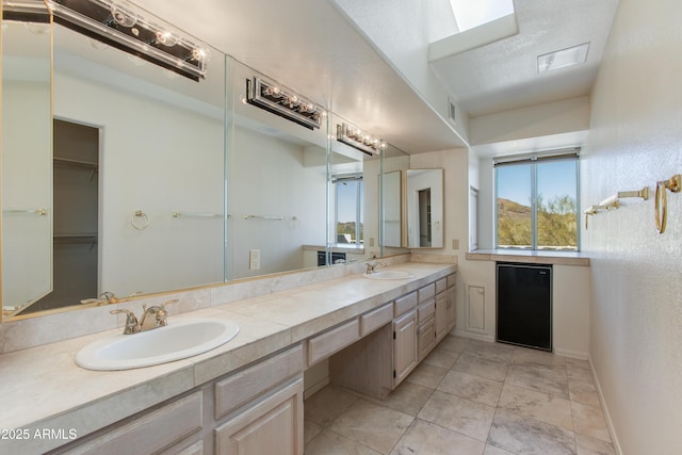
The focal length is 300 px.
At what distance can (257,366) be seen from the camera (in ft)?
3.69

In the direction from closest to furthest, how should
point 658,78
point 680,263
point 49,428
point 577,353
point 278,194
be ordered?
point 49,428 < point 680,263 < point 658,78 < point 278,194 < point 577,353

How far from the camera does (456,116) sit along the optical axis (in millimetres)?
3029

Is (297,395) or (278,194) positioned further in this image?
(278,194)

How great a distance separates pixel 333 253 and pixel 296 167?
32.0 inches

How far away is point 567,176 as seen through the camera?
12.0ft

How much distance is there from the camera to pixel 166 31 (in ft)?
4.84

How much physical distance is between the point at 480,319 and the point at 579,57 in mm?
2629

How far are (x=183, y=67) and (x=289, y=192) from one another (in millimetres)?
1093

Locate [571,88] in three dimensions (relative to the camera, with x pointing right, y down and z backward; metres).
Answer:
(2.19, -1.32, -2.80)

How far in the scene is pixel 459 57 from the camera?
7.55 feet

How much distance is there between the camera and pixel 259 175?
85.7 inches

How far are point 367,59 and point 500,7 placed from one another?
173cm

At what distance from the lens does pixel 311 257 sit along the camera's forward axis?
2.45 metres

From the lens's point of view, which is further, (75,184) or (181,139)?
(181,139)

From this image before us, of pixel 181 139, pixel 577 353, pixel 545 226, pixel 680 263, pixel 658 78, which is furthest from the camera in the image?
pixel 545 226

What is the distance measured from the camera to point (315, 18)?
4.39ft

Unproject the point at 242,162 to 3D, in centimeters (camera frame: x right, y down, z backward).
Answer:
(-69, -46, -208)

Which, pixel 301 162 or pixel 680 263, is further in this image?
pixel 301 162

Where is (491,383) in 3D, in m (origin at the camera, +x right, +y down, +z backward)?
(1.25, 1.29, -2.44)

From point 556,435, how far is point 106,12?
10.8 ft

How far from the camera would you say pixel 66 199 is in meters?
1.24

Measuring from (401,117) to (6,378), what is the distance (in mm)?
2641
